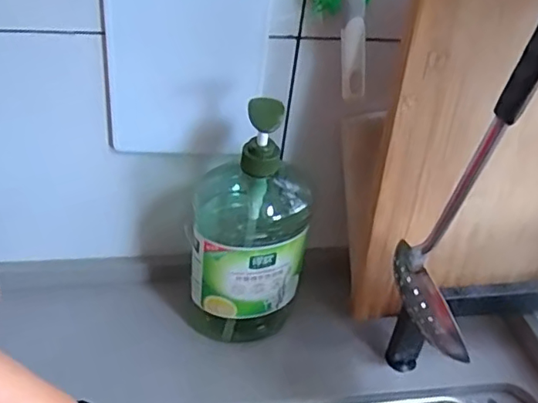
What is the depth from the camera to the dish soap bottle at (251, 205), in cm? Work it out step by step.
Edge pixels: (257, 97), (246, 341)
Real span parallel to the image plane ≈ 24.5 cm
Span in pixels = sqrt((257 - 246)^2 + (341 - 97)^2) = 244 px
Focal length ≈ 550 px
Depth = focal length * real span / span in pixels = 550 * 24.5 / 244 = 55.2 cm
